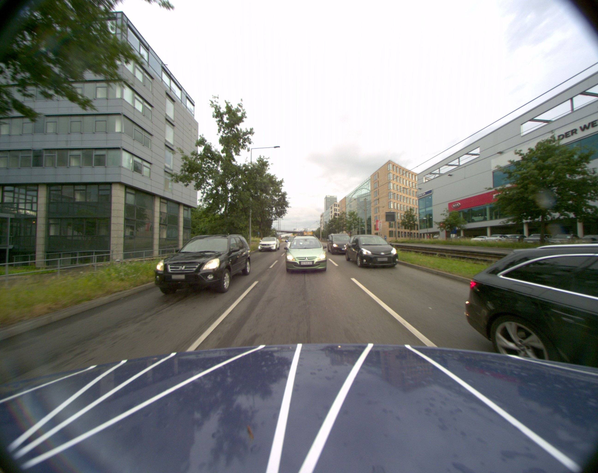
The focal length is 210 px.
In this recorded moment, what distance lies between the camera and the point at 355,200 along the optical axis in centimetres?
3277

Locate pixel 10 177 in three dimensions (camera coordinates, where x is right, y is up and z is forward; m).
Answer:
(-28.67, 5.99, 20.74)

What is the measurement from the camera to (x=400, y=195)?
78.9m

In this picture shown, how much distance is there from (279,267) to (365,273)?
4.47m

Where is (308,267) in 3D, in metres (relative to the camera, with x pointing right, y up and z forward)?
(0.33, -1.11, 8.26)

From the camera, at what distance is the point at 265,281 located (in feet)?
25.4

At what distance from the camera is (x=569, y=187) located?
19.3 metres

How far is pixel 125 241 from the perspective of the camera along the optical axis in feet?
70.5

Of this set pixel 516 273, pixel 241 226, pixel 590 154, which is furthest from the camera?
pixel 590 154

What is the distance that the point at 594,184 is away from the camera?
58.2 ft

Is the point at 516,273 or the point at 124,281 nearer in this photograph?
the point at 516,273

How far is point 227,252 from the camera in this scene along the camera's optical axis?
739cm

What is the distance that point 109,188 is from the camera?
68.1ft

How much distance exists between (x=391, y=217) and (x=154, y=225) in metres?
47.5

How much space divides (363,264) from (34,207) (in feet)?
105

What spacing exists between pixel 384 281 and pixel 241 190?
14.1 m

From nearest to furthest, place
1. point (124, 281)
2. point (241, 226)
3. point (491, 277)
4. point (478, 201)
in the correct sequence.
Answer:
point (491, 277) < point (124, 281) < point (241, 226) < point (478, 201)

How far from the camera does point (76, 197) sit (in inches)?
828

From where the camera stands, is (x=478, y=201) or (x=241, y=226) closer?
(x=241, y=226)

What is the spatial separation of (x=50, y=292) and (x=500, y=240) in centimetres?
3921

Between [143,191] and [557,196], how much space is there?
45.7 metres

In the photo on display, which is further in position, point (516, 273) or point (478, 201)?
point (478, 201)

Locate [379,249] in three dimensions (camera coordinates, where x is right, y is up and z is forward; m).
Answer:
(3.48, -0.48, 9.25)
